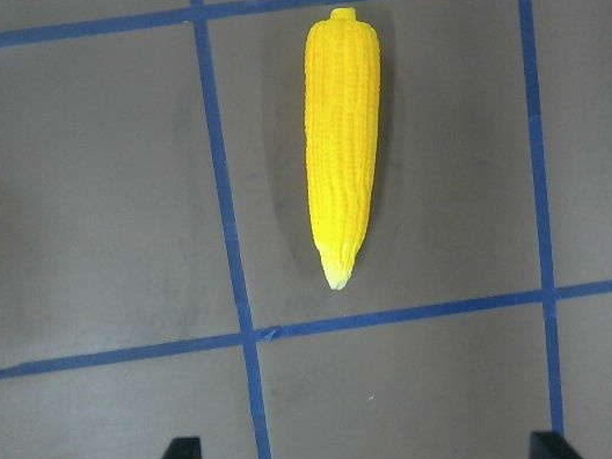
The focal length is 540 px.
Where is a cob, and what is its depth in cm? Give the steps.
Location: (341, 53)
Edges: (342, 8), (342, 288)
Size in the image = 288 − 8 = 280 px
Actual size ≈ 19.1 cm
Depth = focal length × actual size ÷ size in the image = 540 × 19.1 ÷ 280 = 36.8 cm
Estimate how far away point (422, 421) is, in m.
0.44
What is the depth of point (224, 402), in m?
0.42
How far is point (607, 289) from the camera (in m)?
0.43
